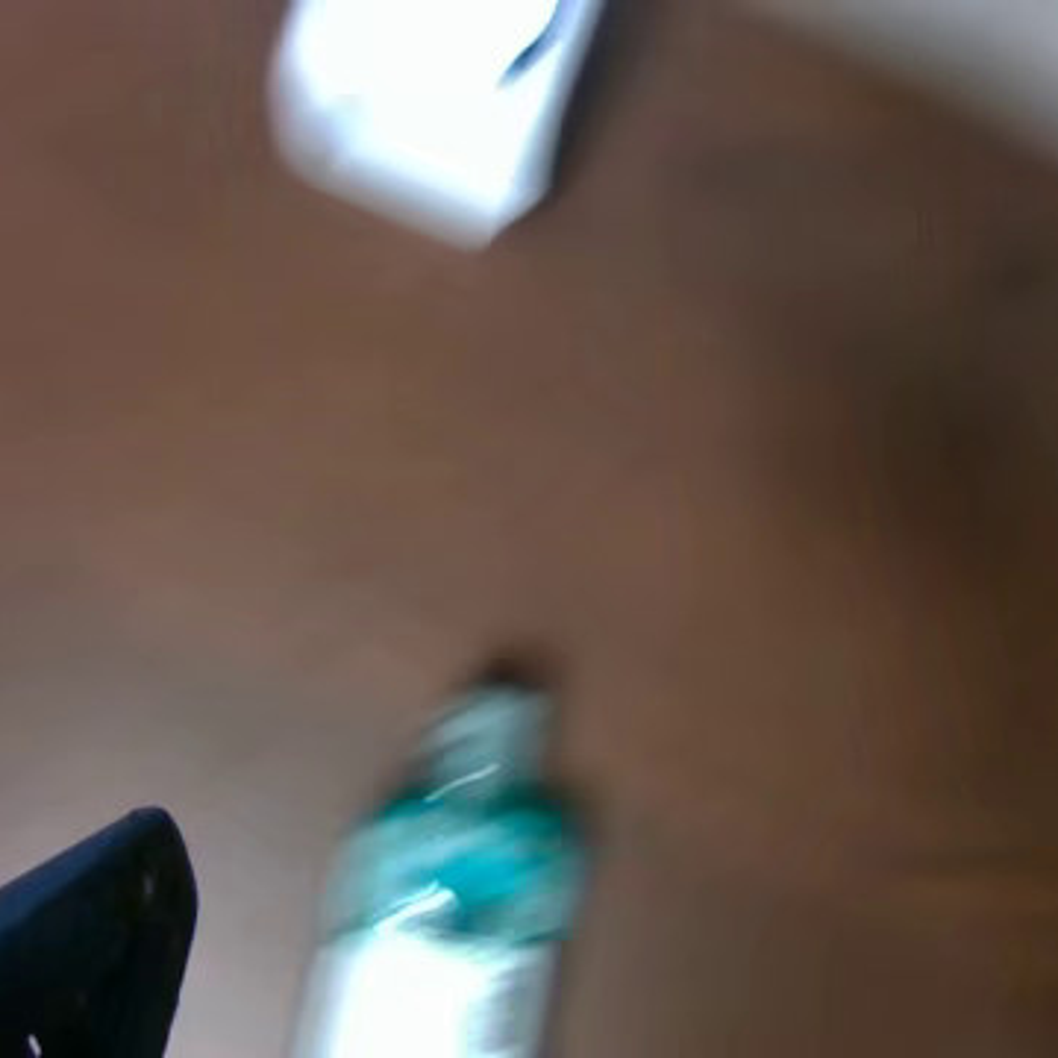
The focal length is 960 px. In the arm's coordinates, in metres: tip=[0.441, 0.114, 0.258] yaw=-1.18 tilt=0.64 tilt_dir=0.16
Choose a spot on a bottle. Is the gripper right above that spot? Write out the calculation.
Bottle: pixel (451, 880)
Spot straight below the gripper: (528, 756)
Gap right in the picture ≈ -0.025 m
Gap up in the picture ≈ -0.038 m
Picture right, in the arm's axes = (cos(yaw), sin(yaw)) = (cos(-1.18), sin(-1.18)) = (0.381, -0.925)
Picture up, in the arm's axes = (-sin(yaw), cos(yaw)) = (0.925, 0.381)
Move = gap right × picture right + gap up × picture up = -0.025 × (0.381, -0.925) + (-0.038) × (0.925, 0.381) = (-0.045, 0.009) m
New position = tip + move = (0.441, 0.114) + (-0.045, 0.009) = (0.396, 0.123) m
Length of the move = √((-0.045)² + 0.009²) = 0.046 m
Lined up (within 0.02 m)? 0.046 ≥ 0.02, so no
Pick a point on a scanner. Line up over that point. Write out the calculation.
Scanner: pixel (436, 107)
Spot straight below the gripper: (528, 756)
Gap right in the picture ≈ -0.040 m
Gap up in the picture ≈ 0.211 m
Picture right, in the arm's axes = (cos(yaw), sin(yaw)) = (cos(-1.18), sin(-1.18)) = (0.381, -0.925)
Picture up, in the arm's axes = (-sin(yaw), cos(yaw)) = (0.925, 0.381)
Move = gap right × picture right + gap up × picture up = -0.040 × (0.381, -0.925) + 0.211 × (0.925, 0.381) = (0.180, 0.117) m
New position = tip + move = (0.441, 0.114) + (0.180, 0.117) = (0.621, 0.231) m
Length of the move = √(0.180² + 0.117²) = 0.215 m
Already lined up (within 0.02 m)? 0.215 ≥ 0.02, so no
